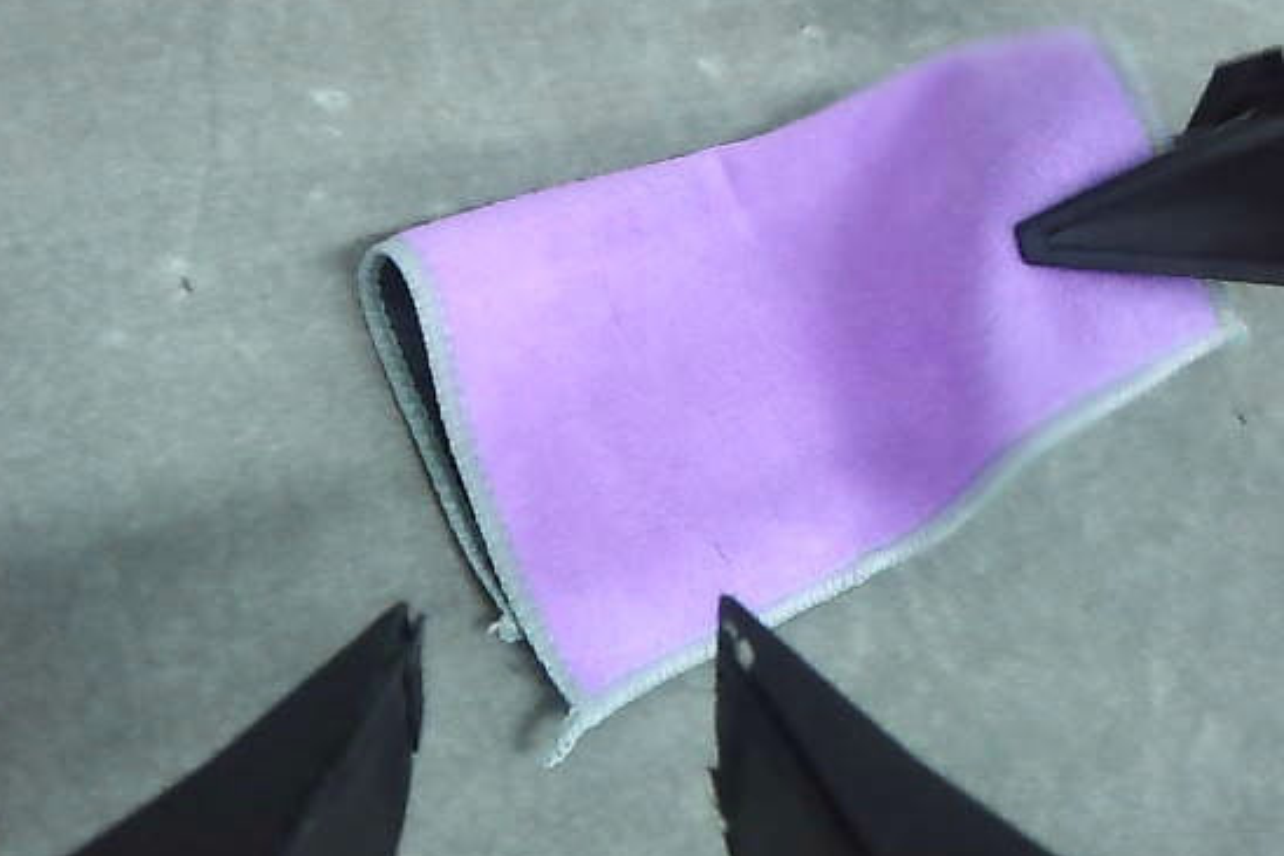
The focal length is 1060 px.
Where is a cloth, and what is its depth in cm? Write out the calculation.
Position in the image: (739, 369)
Edges: (718, 146), (902, 559)
Size in the image = √((902 - 718)² + (559 - 146)²) = 452 px
Real size ≈ 13.4 cm
Depth = focal length · real size / size in the image = 1060 · 13.4 / 452 = 31.4 cm
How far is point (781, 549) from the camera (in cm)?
28.8
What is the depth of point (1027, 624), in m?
0.32
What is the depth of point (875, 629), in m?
0.30
